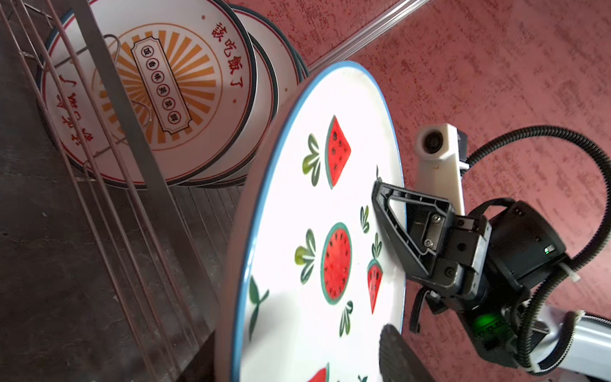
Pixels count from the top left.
Question: Which one is closer up, the point at (340, 373) or the point at (440, 94)?
Answer: the point at (340, 373)

Question: Which one is closer up, the point at (439, 38) or the point at (433, 166)?
Answer: the point at (433, 166)

Question: Which one is closer up, the point at (339, 87) or the point at (215, 158)?
Answer: the point at (339, 87)

Question: Guess how far the point at (336, 262) is from the lens. Answer in meters.
Answer: 0.159m

Question: how far away is the point at (336, 262) from the point at (340, 373)
Answer in meters.
Answer: 0.059m

Question: What is the Euclidean distance between the point at (339, 87) and the point at (439, 38)? Answer in meters.
Answer: 0.816m

